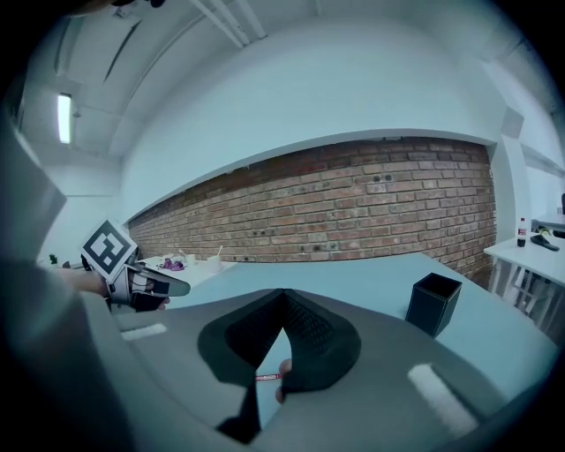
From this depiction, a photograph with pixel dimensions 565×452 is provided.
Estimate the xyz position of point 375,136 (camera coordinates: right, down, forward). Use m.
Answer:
(0.465, -0.456, 0.530)

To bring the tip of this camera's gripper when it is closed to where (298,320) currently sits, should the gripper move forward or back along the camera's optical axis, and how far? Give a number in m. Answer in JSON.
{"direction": "back", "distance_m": 0.024}

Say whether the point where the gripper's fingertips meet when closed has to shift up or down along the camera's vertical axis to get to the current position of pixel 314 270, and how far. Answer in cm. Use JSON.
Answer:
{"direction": "down", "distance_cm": 17.4}

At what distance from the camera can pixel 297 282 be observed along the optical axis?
548 mm

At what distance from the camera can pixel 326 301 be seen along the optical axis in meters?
0.083

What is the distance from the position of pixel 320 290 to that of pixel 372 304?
0.187 m

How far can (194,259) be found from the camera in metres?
0.955

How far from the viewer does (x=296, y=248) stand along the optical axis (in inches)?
31.17

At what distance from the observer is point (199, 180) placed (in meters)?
0.880

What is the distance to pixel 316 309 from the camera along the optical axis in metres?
0.073

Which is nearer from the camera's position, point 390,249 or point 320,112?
point 320,112

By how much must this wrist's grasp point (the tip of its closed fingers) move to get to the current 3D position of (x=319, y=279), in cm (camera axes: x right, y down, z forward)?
(15.6, 18.0, 44.0)

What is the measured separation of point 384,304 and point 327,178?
0.627 meters

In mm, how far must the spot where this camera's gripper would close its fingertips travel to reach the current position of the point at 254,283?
542

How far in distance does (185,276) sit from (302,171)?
38.18 inches

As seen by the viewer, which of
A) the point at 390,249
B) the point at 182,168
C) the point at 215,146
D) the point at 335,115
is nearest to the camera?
the point at 335,115

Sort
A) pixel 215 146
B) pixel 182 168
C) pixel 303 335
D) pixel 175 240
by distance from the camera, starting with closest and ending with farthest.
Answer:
pixel 303 335
pixel 215 146
pixel 182 168
pixel 175 240

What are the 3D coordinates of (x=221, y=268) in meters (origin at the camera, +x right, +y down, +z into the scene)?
(-0.403, 0.275, 0.783)

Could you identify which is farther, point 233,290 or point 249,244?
point 249,244

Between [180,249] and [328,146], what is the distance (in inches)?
63.37

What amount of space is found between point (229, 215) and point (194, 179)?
388 mm

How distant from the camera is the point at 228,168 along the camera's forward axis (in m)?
0.786

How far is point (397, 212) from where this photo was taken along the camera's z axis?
0.589 meters

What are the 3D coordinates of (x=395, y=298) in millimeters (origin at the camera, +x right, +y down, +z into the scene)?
(335, 223, 307)

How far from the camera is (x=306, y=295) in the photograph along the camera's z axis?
9.3 centimetres

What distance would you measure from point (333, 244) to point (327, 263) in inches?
4.43

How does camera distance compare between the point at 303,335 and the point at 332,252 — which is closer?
the point at 303,335
